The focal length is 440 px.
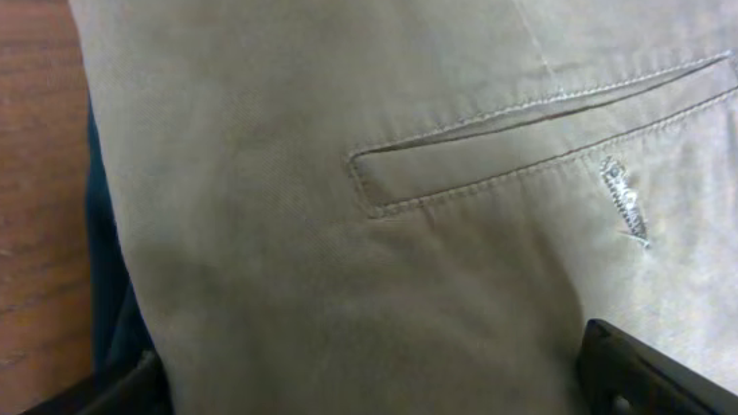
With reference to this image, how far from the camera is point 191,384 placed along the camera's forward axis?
0.083 metres

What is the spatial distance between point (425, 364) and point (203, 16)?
86 mm

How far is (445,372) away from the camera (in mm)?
88

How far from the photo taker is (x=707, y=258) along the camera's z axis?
0.370ft

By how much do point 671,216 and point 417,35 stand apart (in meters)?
0.082

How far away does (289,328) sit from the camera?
85mm

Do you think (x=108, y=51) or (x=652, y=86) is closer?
(x=108, y=51)

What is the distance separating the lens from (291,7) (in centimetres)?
9.8

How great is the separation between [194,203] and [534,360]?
0.254 feet

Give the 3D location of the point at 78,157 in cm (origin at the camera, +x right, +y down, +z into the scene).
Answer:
(-7.1, -1.2, 10.9)

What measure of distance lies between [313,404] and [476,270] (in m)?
0.043

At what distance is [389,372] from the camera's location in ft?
0.281

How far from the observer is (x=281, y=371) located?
0.084 m

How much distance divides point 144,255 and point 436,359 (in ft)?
0.197

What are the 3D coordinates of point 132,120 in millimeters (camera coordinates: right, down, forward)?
(-47, -17, 87)

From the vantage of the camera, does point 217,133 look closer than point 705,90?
Yes

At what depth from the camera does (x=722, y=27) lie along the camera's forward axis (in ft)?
0.426

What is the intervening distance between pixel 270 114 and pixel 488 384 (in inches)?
2.83

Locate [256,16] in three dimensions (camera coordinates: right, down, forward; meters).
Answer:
(-0.025, -0.042, 0.096)

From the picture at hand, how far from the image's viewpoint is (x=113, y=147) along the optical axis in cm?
8.6

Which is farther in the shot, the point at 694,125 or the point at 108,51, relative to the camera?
the point at 694,125
